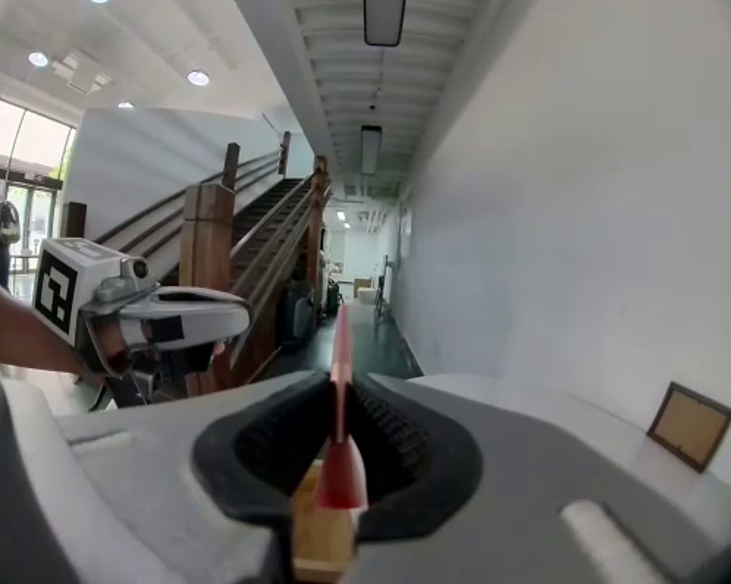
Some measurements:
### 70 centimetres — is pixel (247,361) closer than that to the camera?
No

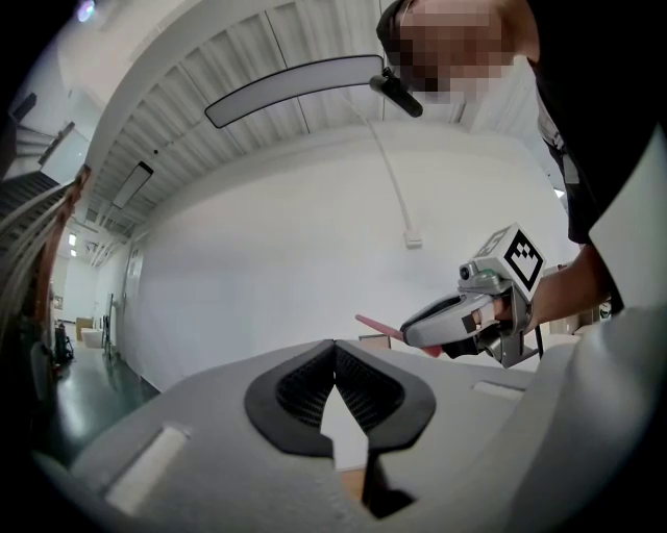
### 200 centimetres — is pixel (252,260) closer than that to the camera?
Yes

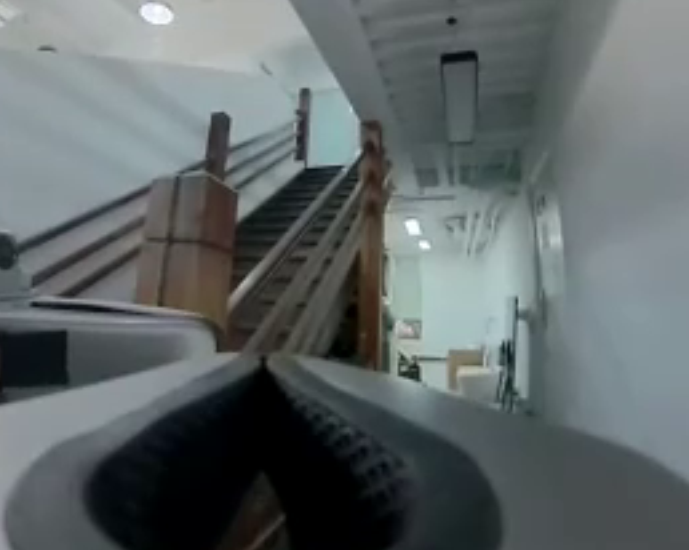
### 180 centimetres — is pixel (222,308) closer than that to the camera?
Yes

